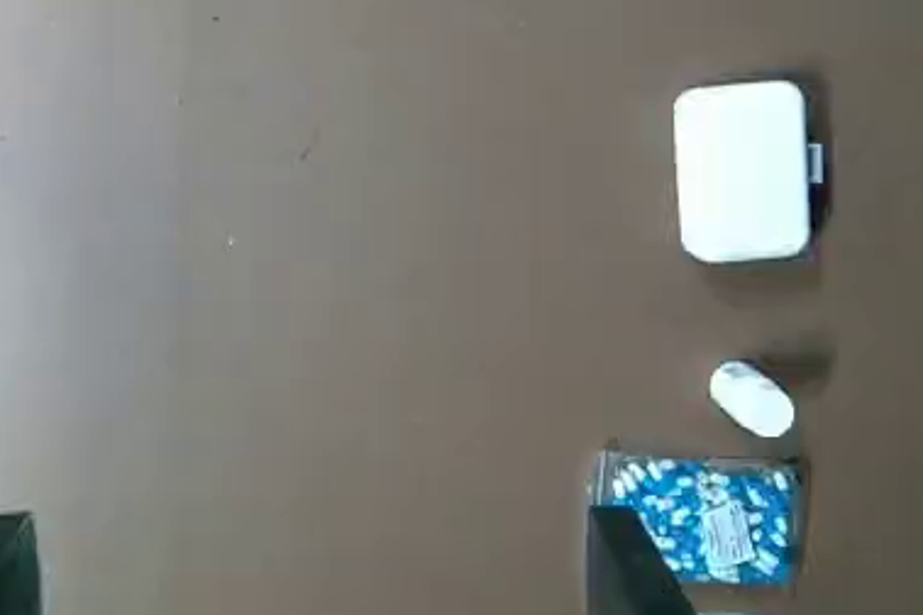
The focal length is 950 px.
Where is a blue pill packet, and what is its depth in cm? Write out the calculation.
Location: (723, 518)
Opposite edges: (691, 582), (700, 460)
Size in pixels = sqrt((700 - 691)^2 + (582 - 460)^2) = 122 px
Real size: about 8.2 cm
Depth = focal length * real size / size in pixels = 950 * 8.2 / 122 = 63.9 cm
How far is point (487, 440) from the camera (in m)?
0.625
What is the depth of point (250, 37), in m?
0.593
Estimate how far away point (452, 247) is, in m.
0.611
